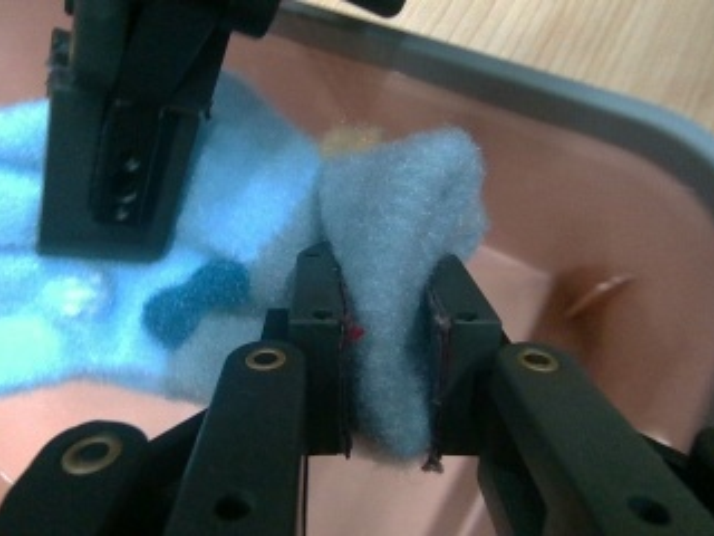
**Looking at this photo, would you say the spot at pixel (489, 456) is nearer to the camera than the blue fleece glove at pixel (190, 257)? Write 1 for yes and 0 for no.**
1

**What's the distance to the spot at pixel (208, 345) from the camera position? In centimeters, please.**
about 9.8 centimeters

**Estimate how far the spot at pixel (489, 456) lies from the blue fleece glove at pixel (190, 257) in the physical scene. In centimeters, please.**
about 6.8 centimeters

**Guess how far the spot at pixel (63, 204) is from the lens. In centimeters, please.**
about 8.7 centimeters

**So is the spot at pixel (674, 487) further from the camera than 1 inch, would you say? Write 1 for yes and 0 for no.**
1

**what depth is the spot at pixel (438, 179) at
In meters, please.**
about 0.095 meters

